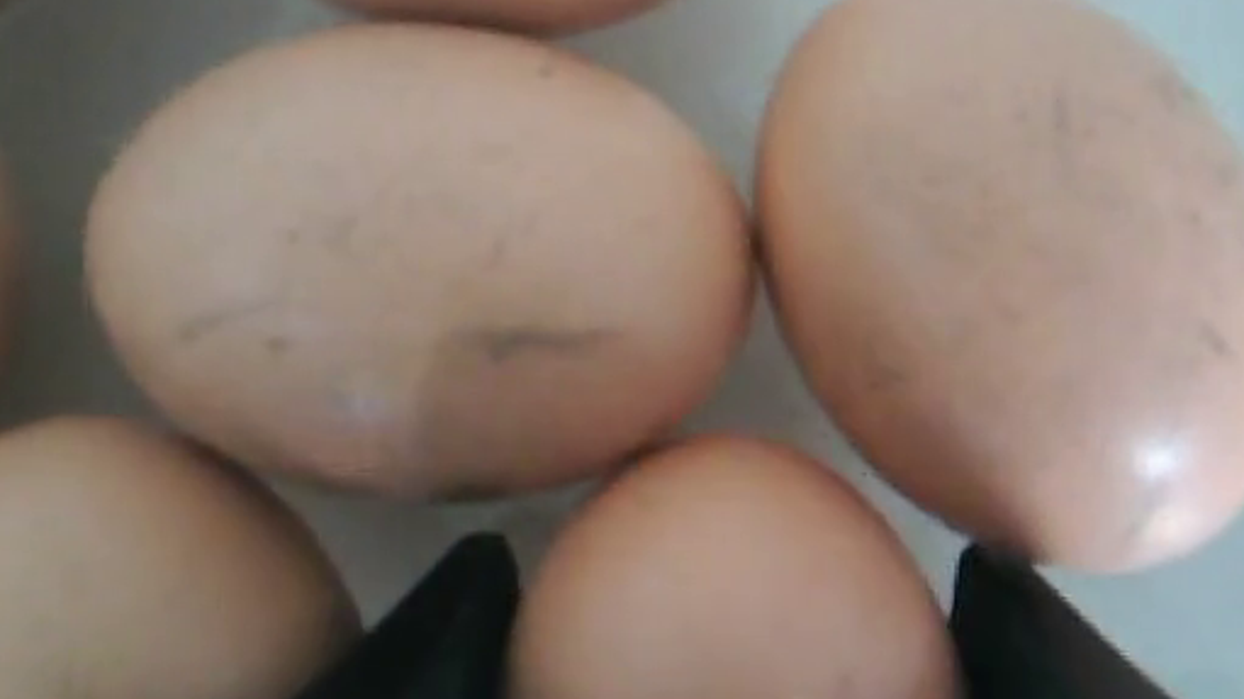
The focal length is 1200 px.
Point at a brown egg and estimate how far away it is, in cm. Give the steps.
Pixel: (1023, 252)
Edges: (837, 9), (1216, 530)
Size in the image = sqrt((1216 - 837)^2 + (530 - 9)^2) = 644 px
True size ≈ 5.5 cm
Depth = focal length * true size / size in the image = 1200 * 5.5 / 644 = 10.2 cm
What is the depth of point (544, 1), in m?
0.11
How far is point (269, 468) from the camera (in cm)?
9.6
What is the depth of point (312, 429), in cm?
9.1
